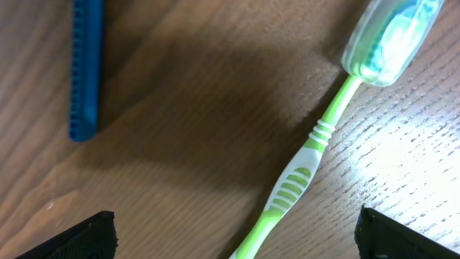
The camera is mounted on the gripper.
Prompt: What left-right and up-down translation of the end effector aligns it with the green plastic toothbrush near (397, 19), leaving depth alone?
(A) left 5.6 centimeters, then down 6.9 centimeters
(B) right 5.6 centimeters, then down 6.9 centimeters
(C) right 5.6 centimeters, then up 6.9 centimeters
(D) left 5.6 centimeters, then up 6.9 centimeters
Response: C

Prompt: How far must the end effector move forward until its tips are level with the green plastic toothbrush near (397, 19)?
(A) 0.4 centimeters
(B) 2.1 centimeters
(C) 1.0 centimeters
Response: B

